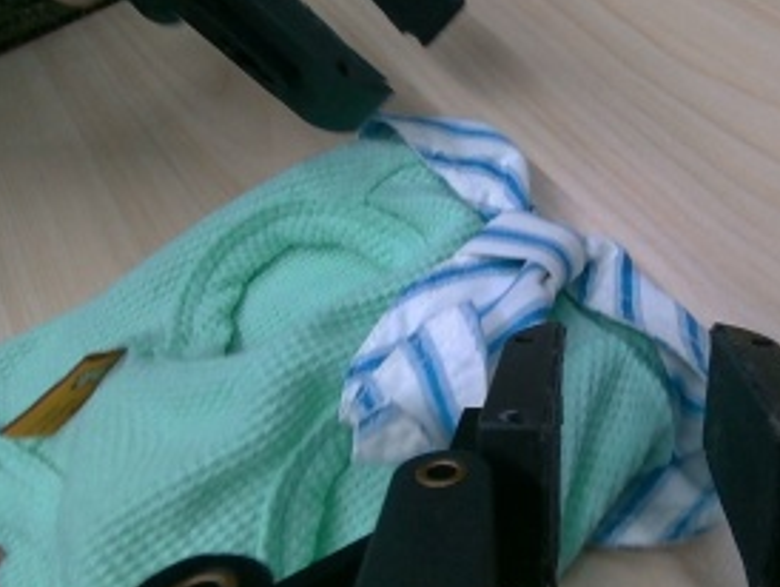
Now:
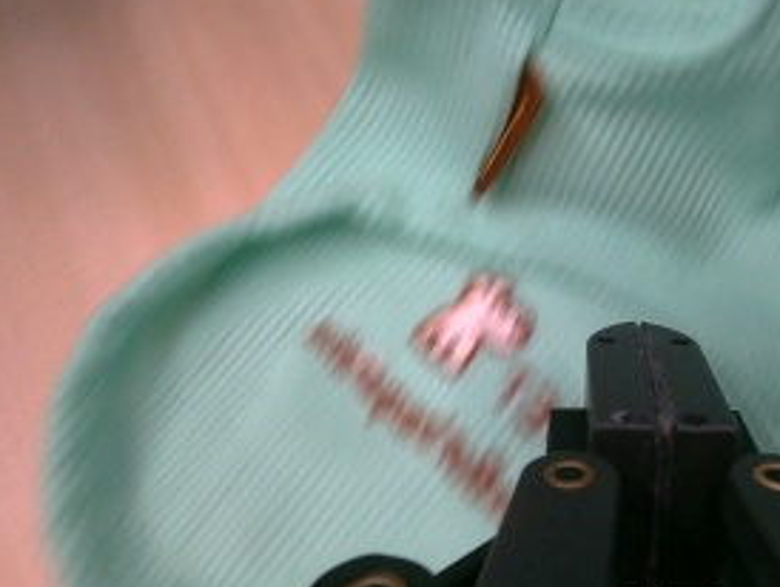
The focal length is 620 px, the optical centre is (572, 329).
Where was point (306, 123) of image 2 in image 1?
[85, 276]
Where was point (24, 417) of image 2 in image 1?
out of view
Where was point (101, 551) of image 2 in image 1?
out of view
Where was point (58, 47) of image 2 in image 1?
out of view
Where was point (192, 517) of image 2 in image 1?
out of view
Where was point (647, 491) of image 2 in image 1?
on the gripper
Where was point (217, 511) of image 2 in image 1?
out of view
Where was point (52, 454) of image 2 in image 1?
out of view
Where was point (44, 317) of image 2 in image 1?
out of view
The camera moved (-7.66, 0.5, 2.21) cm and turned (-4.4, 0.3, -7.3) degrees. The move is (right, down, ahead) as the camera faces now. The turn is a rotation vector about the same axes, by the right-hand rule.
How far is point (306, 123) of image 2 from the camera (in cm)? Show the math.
Same point in image 1: (85, 276)
Lens distortion: small
With the camera's turn undone = (85, 276) rotated by (4.4, -0.3, 7.3) degrees = (87, 164)
Disparity in x = 87 - 306 = -219 px
Pixels from centre = 87 - 572 = -485 px
Depth = (focal length · move right - pixels from centre · move ahead) / disparity = (620 · (-7.66) - (-485) · 2.21) / (-219) = (-4749.2 - (-1071.85)) / (-219) = -3677.35 / (-219) = 16.8 cm
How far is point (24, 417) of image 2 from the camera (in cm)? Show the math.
Same point in image 1: out of view, so can't triangulate
Depth by eye ≈ 13.3 cm
